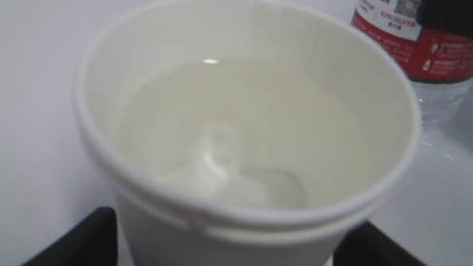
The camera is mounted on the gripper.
required lateral move for the bottle: right
the bottle z-depth (inches): 7
Wrist image vertical direction from the gripper's centerline for the bottle: up
